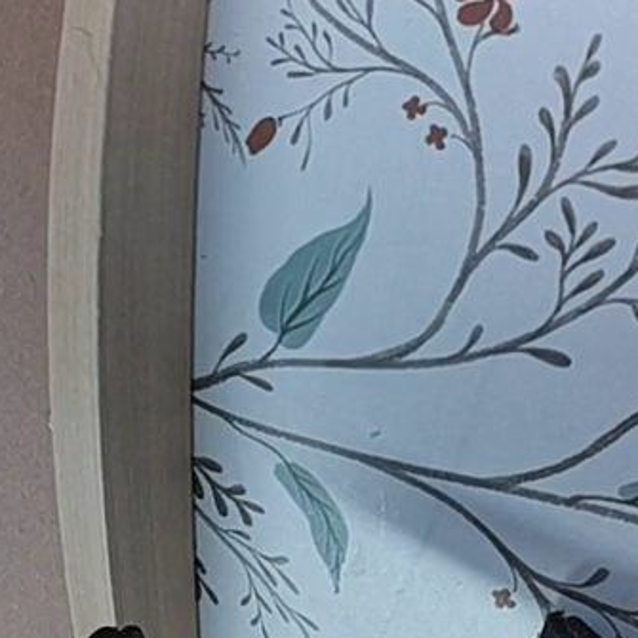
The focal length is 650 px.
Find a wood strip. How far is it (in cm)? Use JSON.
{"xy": [124, 149], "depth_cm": 11.9}
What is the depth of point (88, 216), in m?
0.118
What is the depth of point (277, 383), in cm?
12.5
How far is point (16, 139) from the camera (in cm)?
15.7
